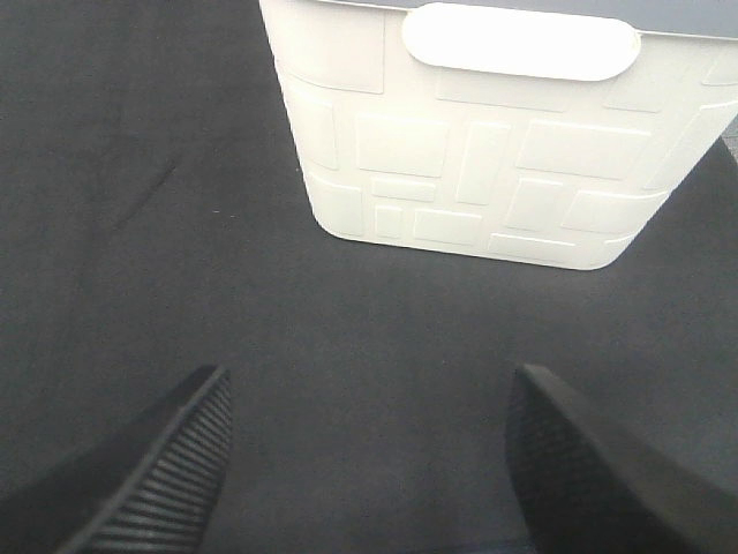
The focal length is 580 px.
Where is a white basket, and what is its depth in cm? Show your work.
Position in the image: (496, 151)
Endpoints: (293, 135), (721, 135)
Size in pixels = 721 - 293 = 428 px
True size ≈ 20.8 cm
Depth = focal length · true size / size in pixels = 580 · 20.8 / 428 = 28.2 cm
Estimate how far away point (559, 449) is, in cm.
9.3
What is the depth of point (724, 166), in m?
0.426
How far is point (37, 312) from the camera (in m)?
0.366
